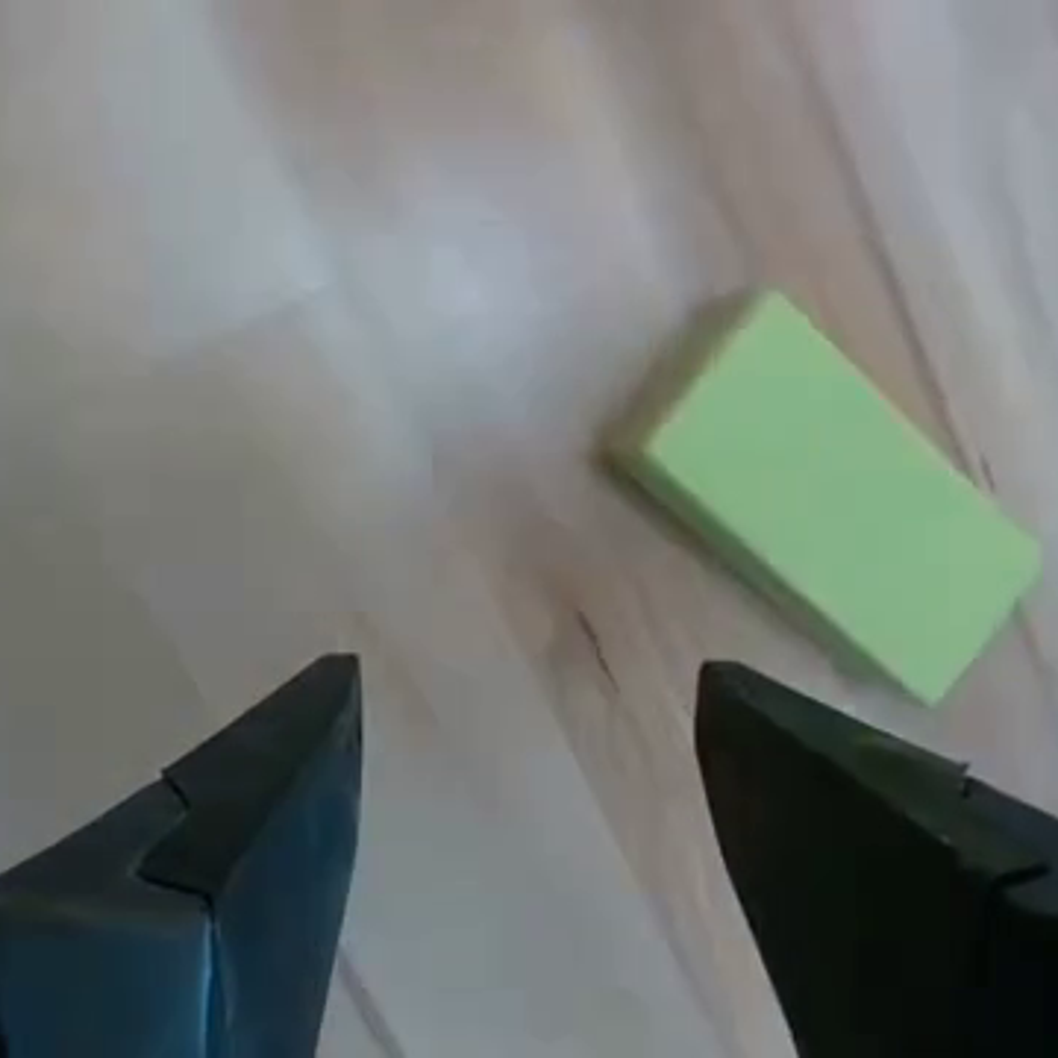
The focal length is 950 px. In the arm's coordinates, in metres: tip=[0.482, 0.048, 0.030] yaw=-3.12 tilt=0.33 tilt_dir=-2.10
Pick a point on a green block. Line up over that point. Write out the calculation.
Green block: pixel (833, 492)
Where the gripper would land: (480, 645)
Error right in the image ≈ 0.050 m
Error up in the image ≈ 0.023 m
Image right, in the arm's axes = (cos(yaw), sin(yaw)) = (cos(-3.12), sin(-3.12)) = (-1.000, -0.022)
Image up, in the arm's axes = (-sin(yaw), cos(yaw)) = (0.022, -1.000)
Move = error right · image right + error up · image up = 0.050 · (-1.000, -0.022) + 0.023 · (0.022, -1.000) = (-0.049, -0.024) m
New position = tip + move = (0.482, 0.048) + (-0.049, -0.024) = (0.433, 0.024) m
Distance to move = √((-0.049)² + (-0.024)²) = 0.055 m
Lined up before moving (within 0.02 m)? 0.055 ≥ 0.02, so no
